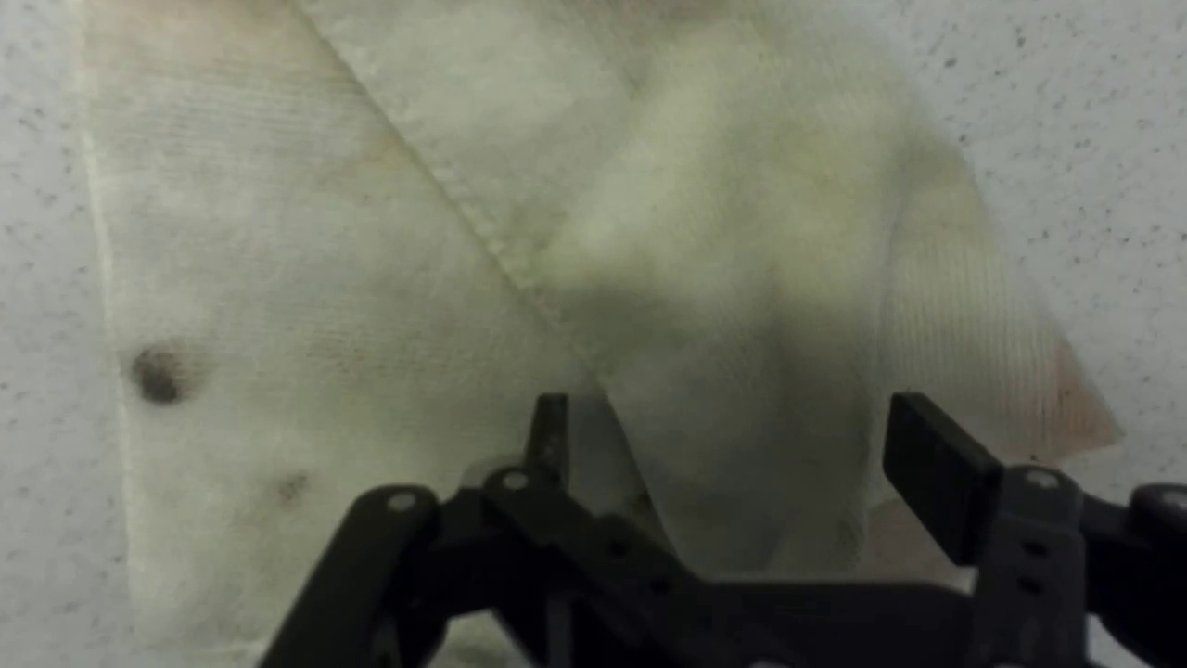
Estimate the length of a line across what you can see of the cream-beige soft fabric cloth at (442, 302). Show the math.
Actual span ≈ 21.5 cm
Endpoints: (111, 337), (1001, 245)
Apparent span = √((1001 − 111)² + (337 − 245)²) = 895 px
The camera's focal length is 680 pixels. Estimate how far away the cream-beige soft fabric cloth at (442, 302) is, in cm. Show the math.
Distance = focal length × actual span ÷ apparent span = 680 × 21.5 ÷ 895 = 16.3 cm
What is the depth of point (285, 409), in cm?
16.7
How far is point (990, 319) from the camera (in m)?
0.176
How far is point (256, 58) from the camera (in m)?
0.139
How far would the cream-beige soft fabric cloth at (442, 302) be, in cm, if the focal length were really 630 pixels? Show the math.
Distance = focal length × actual span ÷ apparent span = 630 × 21.5 ÷ 895 = 15.1 cm
